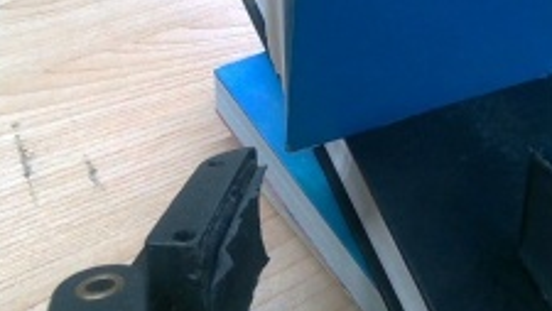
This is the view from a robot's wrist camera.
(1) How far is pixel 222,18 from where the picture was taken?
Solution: Roughly 26.5cm.
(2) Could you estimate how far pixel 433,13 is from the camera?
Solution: Roughly 10.8cm.
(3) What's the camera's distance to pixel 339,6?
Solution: Roughly 10.1cm.
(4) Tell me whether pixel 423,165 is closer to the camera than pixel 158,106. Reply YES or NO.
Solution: YES.
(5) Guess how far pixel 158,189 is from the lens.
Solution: Roughly 20.1cm.
